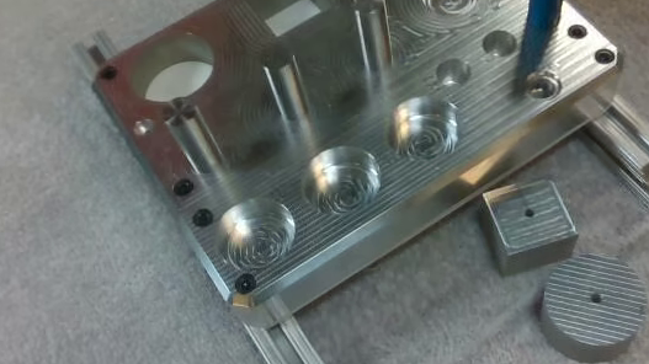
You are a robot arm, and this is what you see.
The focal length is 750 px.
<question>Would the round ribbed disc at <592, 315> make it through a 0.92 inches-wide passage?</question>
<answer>No.</answer>
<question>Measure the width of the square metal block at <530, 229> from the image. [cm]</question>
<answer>4 centimeters.</answer>
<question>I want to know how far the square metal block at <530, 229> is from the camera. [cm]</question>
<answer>39 centimeters.</answer>
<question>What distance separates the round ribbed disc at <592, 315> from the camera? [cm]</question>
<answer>37 centimeters.</answer>
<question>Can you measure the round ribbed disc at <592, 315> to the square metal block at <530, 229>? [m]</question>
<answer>0.06 meters.</answer>
